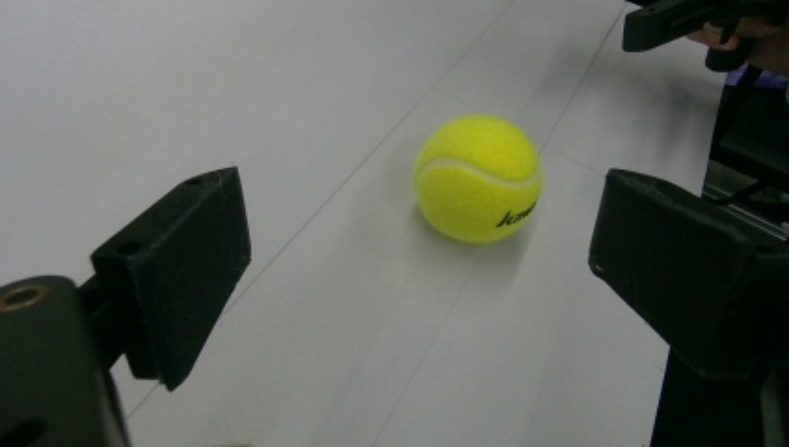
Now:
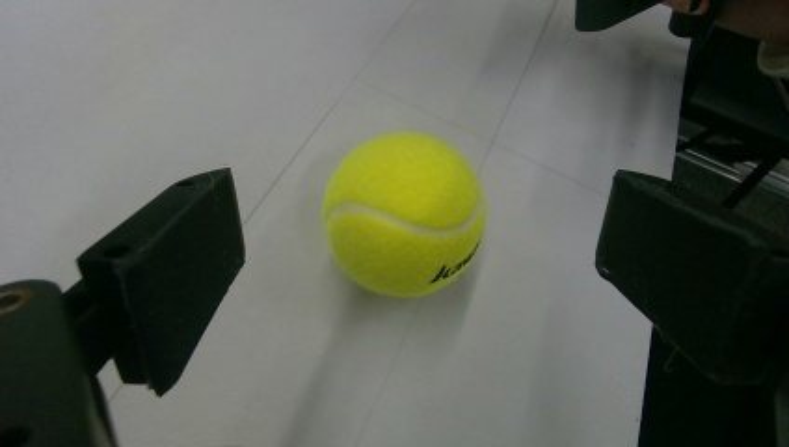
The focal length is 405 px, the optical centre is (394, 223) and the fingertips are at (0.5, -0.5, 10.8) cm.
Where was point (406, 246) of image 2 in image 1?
[483, 190]
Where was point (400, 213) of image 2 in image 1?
[480, 165]
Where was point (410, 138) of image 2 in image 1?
[489, 116]
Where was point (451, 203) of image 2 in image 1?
[519, 162]
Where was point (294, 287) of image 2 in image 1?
[381, 233]
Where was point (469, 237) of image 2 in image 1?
[529, 193]
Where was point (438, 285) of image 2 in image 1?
[501, 233]
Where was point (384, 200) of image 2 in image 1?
[469, 154]
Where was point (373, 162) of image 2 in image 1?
[460, 130]
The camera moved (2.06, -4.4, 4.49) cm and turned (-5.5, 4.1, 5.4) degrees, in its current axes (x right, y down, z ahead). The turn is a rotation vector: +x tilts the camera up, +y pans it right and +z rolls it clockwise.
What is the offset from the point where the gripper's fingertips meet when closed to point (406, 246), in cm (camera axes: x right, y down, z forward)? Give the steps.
Match in image 1: (483, 190)
Lens distortion: small
Corrected for the turn = (483, 190) rotated by (5.5, -4.1, -5.4) degrees = (449, 144)
Shift in y = 144 - 246 = -102 px
Pixels from centre = 144 - 223 = -79 px
Depth = (focal length × move down - pixels from centre × move ahead) / shift = (405 × (-4.4) - (-79) × 4.49) / (-102) = (-1782 - (-354.71)) / (-102) = -1427.29 / (-102) = 14.0 cm
Right of the camera = (x - centre x) × depth / focal length = (406 - 394) × 14.0 / 405 = 0.4 cm
Down from the camera = (y - centre y) × depth / focal length = (246 - 223) × 14.0 / 405 = 0.8 cm
Offset = (right, down, depth) - fingertips = (0.4, 0.8, 14.0) - (0.5, -0.5, 10.8) = (-0.1, 1.3, 3.2) cm
Between the fingers? no
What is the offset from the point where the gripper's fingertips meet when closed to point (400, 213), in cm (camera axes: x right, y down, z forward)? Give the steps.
Match in image 1: (480, 165)
Lens distortion: small
Corrected for the turn = (480, 165) rotated by (5.5, -4.1, -5.4) degrees = (444, 119)
Shift in y = 119 - 213 = -94 px
Pixels from centre = 119 - 223 = -104 px
Depth = (focal length × move down - pixels from centre × move ahead) / shift = (405 × (-4.4) - (-104) × 4.49) / (-94) = (-1782 - (-466.96)) / (-94) = -1315.04 / (-94) = 14.0 cm
Right of the camera = (x - centre x) × depth / focal length = (400 - 394) × 14.0 / 405 = 0.2 cm
Down from the camera = (y - centre y) × depth / focal length = (213 - 223) × 14.0 / 405 = -0.3 cm
Offset = (right, down, depth) - fingertips = (0.2, -0.3, 14.0) - (0.5, -0.5, 10.8) = (-0.3, 0.2, 3.2) cm
Between the fingers? no
